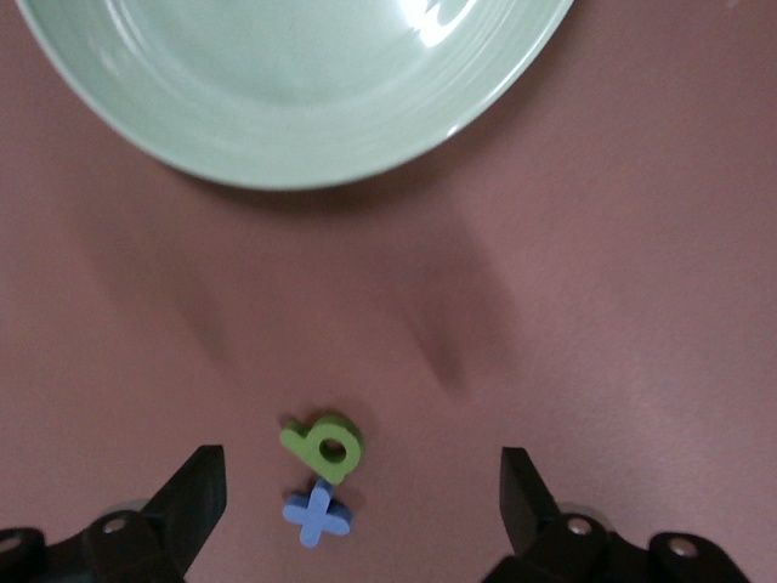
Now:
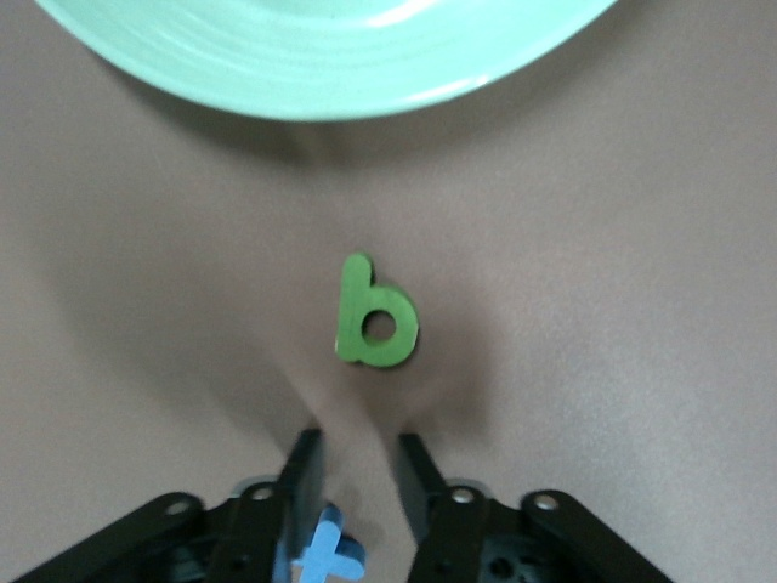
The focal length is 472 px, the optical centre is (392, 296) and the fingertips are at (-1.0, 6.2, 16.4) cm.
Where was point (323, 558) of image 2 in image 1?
[317, 517]
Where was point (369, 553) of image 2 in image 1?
[354, 514]
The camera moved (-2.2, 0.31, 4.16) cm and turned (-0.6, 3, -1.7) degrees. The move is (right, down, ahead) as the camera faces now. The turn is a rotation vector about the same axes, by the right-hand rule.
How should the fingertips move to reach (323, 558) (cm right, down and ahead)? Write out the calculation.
Match in image 1: (317, 517)
Lens distortion: small
Without the rotation = (317, 517) rotated by (0.6, -3, 1.7) degrees = (285, 511)
Shift in y = 511 - 558 = -47 px
Pixels from centre = 511 - 296 = 215 px
Depth = (focal length * move down - pixels from centre * move ahead) / shift = (472 * 0.31 - 215 * 4.16) / (-47) = (146.32 - 894.4) / (-47) = -748.08 / (-47) = 15.9 cm
Right of the camera = (x - centre x) * depth / focal length = (323 - 392) * 15.9 / 472 = -2.3 cm
Down from the camera = (y - centre y) * depth / focal length = (558 - 296) * 15.9 / 472 = 8.8 cm
Offset = (right, down, depth) - fingertips = (-2.3, 8.8, 15.9) - (-1.0, 6.2, 16.4) = (-1.3, 2.6, -0.5) cm
Between the fingers? no
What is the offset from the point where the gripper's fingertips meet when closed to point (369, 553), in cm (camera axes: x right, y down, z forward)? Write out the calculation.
Match in image 1: (354, 514)
Lens distortion: small
Without the rotation = (354, 514) rotated by (0.6, -3, 1.7) degrees = (323, 508)
Shift in x = 323 - 369 = -46 px
Pixels from centre = 323 - 392 = -69 px
Depth = (focal length * move right - pixels from centre * move ahead) / shift = (472 * (-2.2) - (-69) * 4.16) / (-46) = (-1038.4 - (-287.04)) / (-46) = -751.36 / (-46) = 16.3 cm
Right of the camera = (x - centre x) * depth / focal length = (369 - 392) * 16.3 / 472 = -0.8 cm
Down from the camera = (y - centre y) * depth / focal length = (553 - 296) * 16.3 / 472 = 8.9 cm
Offset = (right, down, depth) - fingertips = (-0.8, 8.9, 16.3) - (-1.0, 6.2, 16.4) = (0.2, 2.7, -0.1) cm
Between the fingers? no
